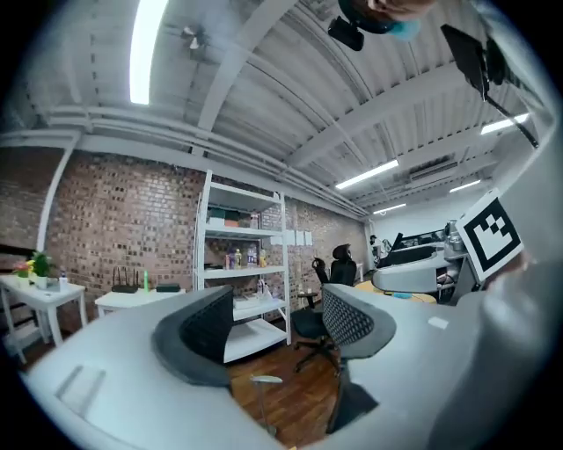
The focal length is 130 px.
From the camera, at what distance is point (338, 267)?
4.472 ft

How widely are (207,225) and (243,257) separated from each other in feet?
3.026

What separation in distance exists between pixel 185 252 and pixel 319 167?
2932 mm

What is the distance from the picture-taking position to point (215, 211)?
3.877ft

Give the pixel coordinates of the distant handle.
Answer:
(266, 380)

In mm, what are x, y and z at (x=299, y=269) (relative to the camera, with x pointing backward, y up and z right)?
(-2536, -921, 368)

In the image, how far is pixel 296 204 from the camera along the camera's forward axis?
9.557 feet

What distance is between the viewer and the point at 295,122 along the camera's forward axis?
5.467ft

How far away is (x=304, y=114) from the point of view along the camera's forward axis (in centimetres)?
155.8

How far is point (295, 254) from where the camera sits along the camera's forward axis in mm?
2544

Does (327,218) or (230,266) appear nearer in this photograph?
(230,266)

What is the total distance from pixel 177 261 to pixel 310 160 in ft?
8.038

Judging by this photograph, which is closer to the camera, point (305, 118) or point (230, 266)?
point (230, 266)

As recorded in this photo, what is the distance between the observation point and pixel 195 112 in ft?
4.135

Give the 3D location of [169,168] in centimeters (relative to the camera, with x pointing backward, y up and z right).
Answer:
(-139.2, 73.4, -149.0)

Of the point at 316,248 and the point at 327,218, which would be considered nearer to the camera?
the point at 316,248

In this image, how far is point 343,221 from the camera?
4.357 meters

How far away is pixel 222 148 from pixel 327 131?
1.549 metres
